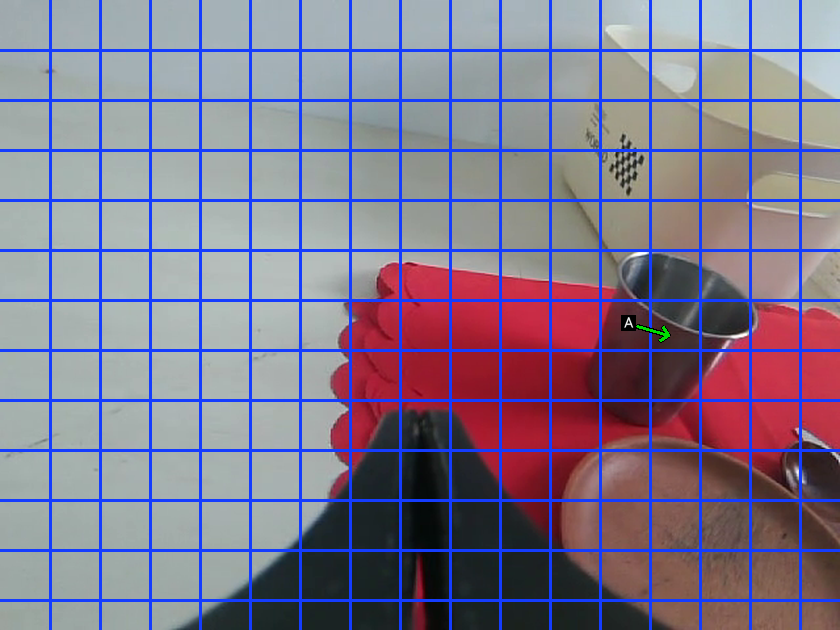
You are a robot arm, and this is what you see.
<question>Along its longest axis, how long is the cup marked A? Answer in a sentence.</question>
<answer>It measures roughly 97mm.</answer>
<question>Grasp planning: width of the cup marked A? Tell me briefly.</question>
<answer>About 64mm.</answer>
